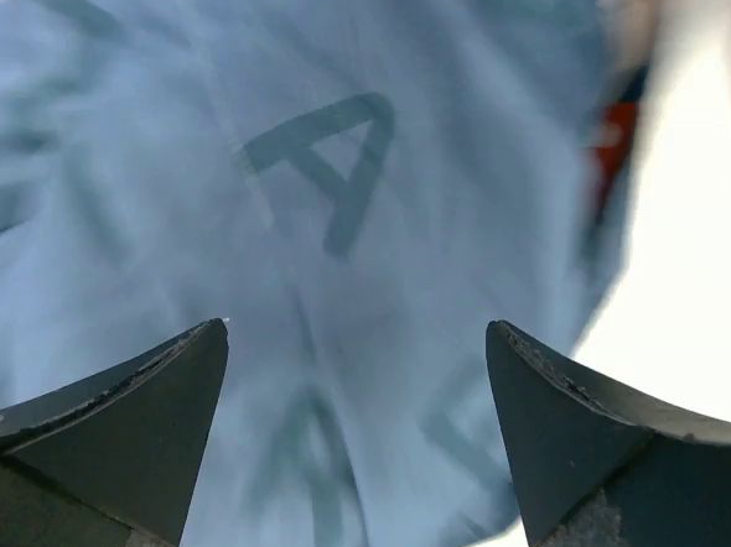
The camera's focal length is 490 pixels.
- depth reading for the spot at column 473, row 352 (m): 0.222
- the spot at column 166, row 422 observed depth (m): 0.107
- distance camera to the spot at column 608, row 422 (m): 0.073
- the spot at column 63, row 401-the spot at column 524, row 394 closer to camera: spot at column 63, row 401
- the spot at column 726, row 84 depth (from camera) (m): 0.210
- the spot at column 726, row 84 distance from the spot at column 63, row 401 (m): 0.267
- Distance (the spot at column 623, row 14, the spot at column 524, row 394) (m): 0.148
